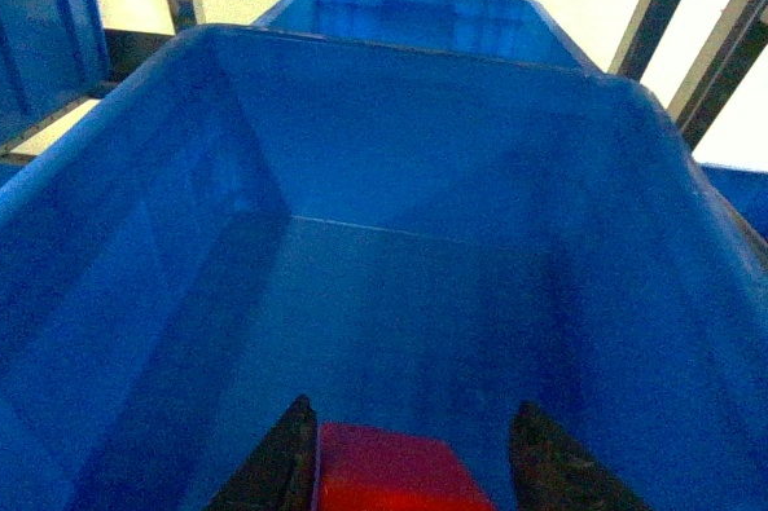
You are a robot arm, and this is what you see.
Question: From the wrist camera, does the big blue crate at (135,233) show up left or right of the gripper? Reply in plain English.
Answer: Measured against the claw, the big blue crate at (135,233) lies left.

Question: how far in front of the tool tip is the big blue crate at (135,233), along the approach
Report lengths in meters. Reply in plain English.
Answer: The big blue crate at (135,233) lies ahead of the gripper tips, along the gripper axis, by 0.197m.

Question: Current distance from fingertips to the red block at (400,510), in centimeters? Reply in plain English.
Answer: The gap between the jaw tips and the red block at (400,510) is about 2.2cm.

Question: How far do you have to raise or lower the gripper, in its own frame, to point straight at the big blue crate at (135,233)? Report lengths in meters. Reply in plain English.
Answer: The TCP, moving up or down in the end effector's frame to center on the big blue crate at (135,233), needs to go 0.047m down.

